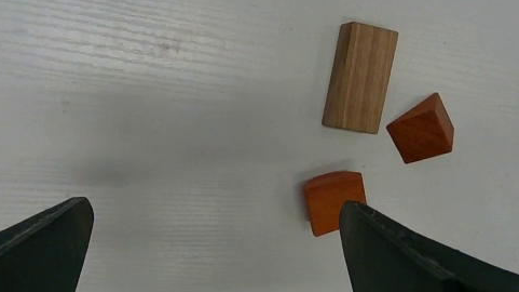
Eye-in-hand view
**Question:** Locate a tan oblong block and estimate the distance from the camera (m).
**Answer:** (360, 77), 0.24 metres

